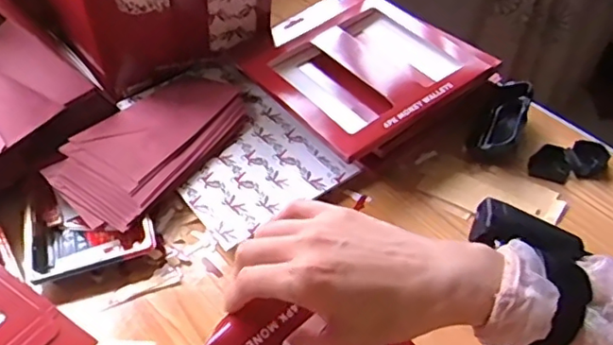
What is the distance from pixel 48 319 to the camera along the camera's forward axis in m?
0.477

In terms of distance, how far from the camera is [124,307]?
508 mm

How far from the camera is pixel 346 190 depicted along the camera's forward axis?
592 mm

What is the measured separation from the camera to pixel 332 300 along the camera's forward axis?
1.087ft

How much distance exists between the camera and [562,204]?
57.0 cm

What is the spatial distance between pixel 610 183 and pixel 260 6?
424 millimetres

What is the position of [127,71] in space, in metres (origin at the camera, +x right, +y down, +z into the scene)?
(-0.211, -0.119, 0.690)

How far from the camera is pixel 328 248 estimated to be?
13.37 inches

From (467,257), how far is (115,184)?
35.1cm

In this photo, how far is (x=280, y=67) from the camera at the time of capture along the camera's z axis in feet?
2.137

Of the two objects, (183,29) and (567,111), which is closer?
(183,29)

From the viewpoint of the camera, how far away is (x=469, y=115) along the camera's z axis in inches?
26.79

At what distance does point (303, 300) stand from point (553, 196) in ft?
1.160

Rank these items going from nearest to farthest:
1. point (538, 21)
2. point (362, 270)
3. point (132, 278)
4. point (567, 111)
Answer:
point (362, 270), point (132, 278), point (538, 21), point (567, 111)

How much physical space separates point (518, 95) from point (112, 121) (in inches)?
17.55

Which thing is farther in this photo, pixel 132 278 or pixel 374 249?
pixel 132 278

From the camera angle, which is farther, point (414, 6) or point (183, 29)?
point (414, 6)

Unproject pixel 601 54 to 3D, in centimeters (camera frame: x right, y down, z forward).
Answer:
(89.6, -35.9, 180.2)

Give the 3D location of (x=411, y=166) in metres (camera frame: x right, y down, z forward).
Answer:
(0.108, -0.006, 0.609)

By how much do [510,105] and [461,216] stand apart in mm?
180

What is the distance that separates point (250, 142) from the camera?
630mm

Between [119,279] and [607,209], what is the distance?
18.33 inches

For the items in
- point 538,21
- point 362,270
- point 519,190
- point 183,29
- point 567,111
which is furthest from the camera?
point 567,111
